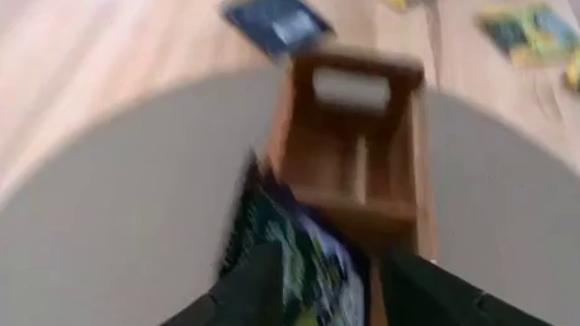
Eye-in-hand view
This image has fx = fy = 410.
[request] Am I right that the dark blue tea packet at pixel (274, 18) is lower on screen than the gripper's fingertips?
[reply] No
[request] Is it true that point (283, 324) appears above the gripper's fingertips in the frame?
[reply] No
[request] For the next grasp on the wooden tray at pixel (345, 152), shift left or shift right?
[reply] Right
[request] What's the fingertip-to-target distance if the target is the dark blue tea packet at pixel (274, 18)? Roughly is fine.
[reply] ~27 centimetres
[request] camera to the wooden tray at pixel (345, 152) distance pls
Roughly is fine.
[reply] ~25 centimetres
